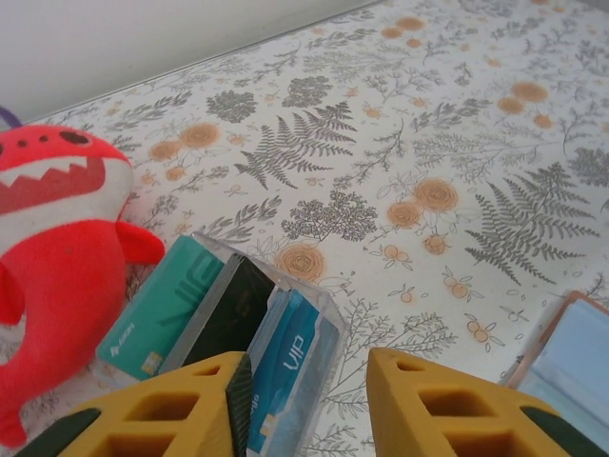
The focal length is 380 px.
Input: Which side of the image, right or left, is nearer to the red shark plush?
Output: left
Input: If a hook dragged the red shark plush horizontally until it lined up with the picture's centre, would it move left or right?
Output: right
